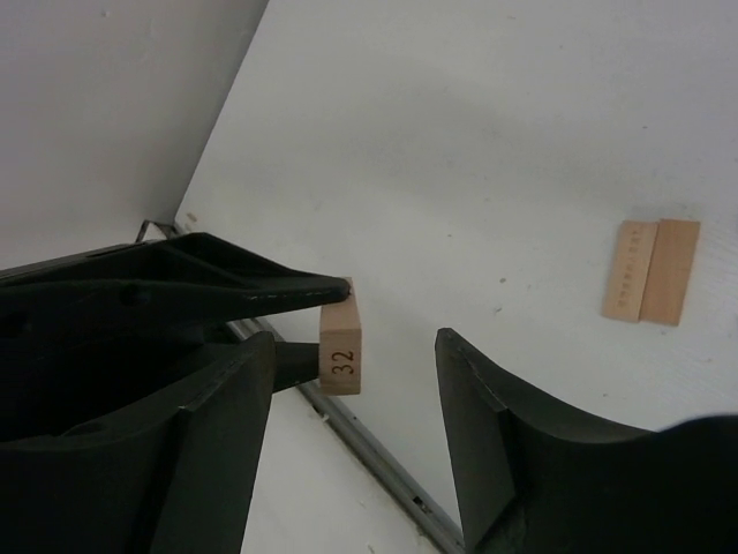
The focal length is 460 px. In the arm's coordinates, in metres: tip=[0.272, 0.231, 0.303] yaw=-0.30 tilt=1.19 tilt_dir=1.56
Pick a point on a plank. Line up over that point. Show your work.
Plank: at (626, 285)
Where the gripper would land: (565, 361)
Offset right in the image ≈ 0.054 m
Offset up in the image ≈ 0.053 m
Image right, in the arm's axes = (cos(yaw), sin(yaw)) = (cos(-0.30), sin(-0.30)) = (0.955, -0.296)
Image up, in the arm's axes = (-sin(yaw), cos(yaw)) = (0.296, 0.955)
Move = offset right × image right + offset up × image up = 0.054 × (0.955, -0.296) + 0.053 × (0.296, 0.955) = (0.067, 0.035) m
Target = tip + move = (0.272, 0.231) + (0.067, 0.035) = (0.339, 0.266) m
Distance to move = √(0.067² + 0.035²) = 0.076 m
Lined up before moving (within 0.02 m)? 0.076 ≥ 0.02, so no
